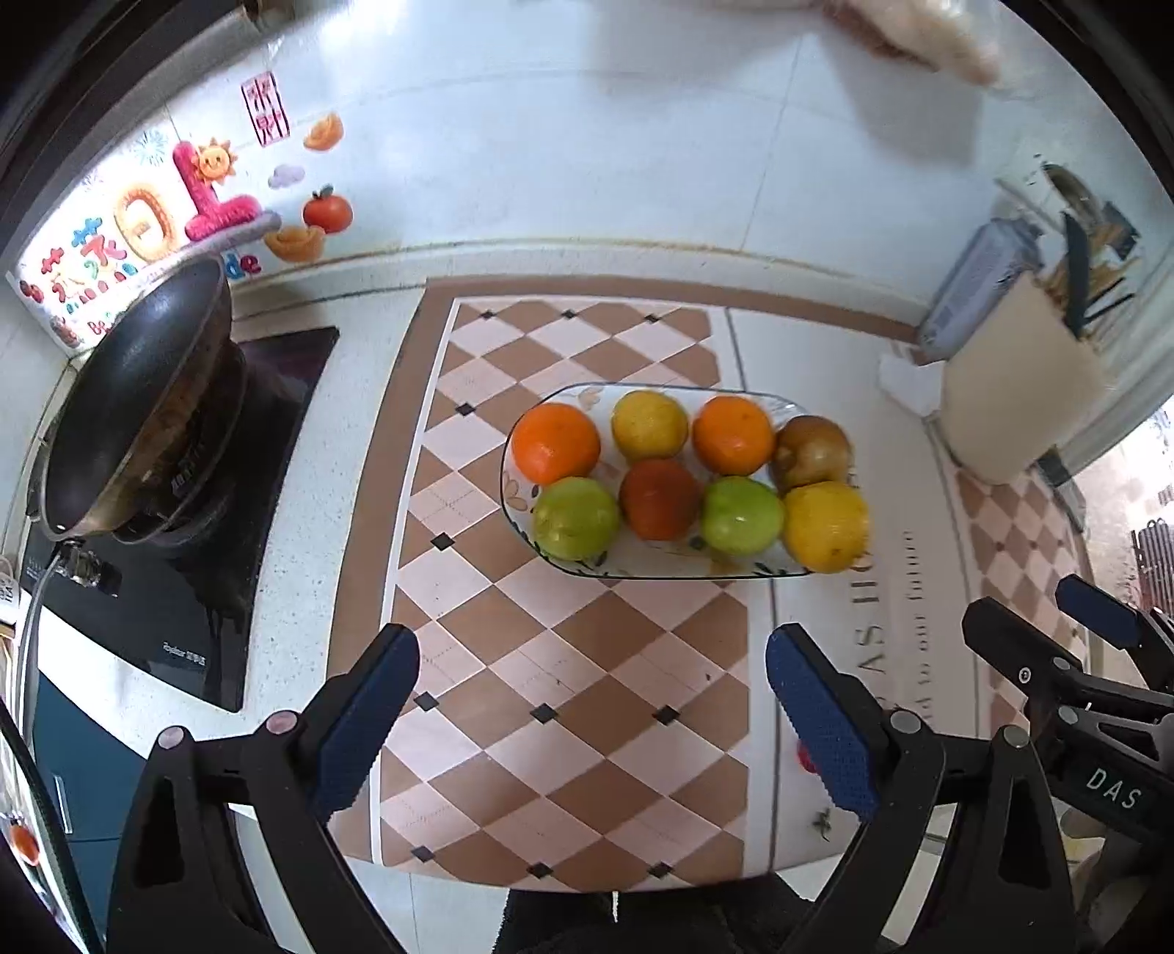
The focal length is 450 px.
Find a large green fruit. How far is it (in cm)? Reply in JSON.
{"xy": [577, 514], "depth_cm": 27.8}
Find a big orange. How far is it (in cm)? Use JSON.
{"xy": [556, 439], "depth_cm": 30.0}
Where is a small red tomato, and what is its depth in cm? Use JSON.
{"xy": [328, 210], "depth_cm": 34.7}
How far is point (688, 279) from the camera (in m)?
0.45
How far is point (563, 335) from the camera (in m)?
0.41
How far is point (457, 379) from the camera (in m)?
0.39
